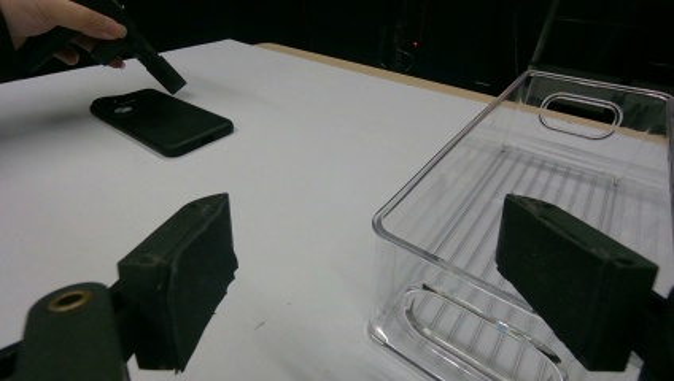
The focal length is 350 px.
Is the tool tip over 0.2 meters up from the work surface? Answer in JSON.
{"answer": false}
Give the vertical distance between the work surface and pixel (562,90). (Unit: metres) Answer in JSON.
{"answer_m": 0.06}
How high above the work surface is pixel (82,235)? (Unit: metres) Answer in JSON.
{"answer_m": 0.00}
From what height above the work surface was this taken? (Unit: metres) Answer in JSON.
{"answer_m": 0.16}
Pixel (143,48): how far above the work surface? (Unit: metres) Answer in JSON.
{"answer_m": 0.07}
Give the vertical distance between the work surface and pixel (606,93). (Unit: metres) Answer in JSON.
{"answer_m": 0.07}
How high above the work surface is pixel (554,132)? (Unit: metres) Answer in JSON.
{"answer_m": 0.03}
